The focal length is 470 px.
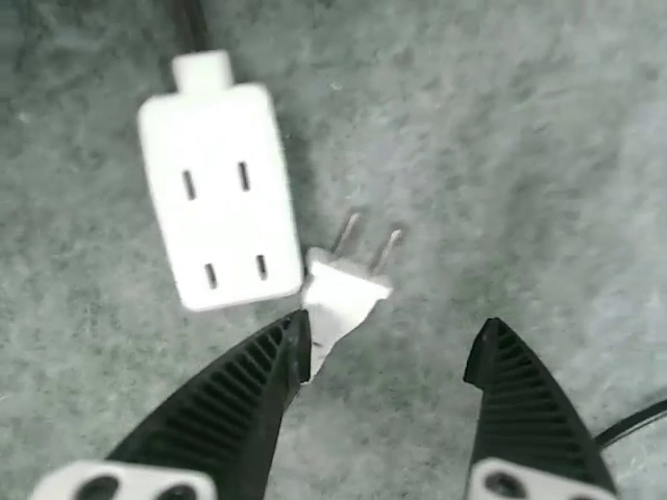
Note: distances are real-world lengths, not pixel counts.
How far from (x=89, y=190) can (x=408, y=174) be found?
0.083 m

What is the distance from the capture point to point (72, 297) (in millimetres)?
130

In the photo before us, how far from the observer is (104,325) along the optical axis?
0.134 metres

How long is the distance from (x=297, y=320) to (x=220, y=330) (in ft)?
0.103

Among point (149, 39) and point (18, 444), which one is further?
point (18, 444)

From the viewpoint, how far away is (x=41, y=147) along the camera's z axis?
11.5cm

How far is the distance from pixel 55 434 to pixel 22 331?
0.036 meters

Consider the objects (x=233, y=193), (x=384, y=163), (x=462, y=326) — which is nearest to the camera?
(x=233, y=193)

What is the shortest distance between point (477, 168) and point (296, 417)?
9.7cm

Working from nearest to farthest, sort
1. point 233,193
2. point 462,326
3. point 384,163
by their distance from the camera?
point 233,193 < point 384,163 < point 462,326

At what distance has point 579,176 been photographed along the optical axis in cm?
13.5

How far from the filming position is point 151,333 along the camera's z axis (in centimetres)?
13.7

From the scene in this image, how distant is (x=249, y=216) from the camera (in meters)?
0.108

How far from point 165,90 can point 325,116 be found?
39 mm

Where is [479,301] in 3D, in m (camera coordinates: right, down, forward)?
(0.042, 0.016, 0.147)

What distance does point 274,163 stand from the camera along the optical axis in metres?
0.105

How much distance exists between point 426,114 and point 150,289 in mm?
89

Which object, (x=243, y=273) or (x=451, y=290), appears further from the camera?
(x=451, y=290)

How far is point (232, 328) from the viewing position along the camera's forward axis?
0.139 m

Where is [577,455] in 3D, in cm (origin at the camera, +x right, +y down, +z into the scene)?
(3.9, 3.4, 7.9)

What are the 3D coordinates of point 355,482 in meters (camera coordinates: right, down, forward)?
(0.004, 0.083, 0.167)

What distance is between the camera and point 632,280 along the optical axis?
15.1cm
